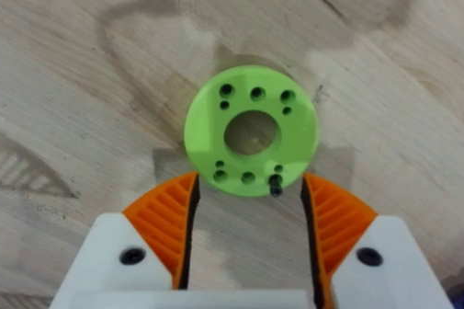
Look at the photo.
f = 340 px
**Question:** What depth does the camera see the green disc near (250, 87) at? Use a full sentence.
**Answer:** Looking through the camera, the green disc near (250, 87) is about 20.3 centimeters away.

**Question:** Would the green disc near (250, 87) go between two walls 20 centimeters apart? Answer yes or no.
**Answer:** yes

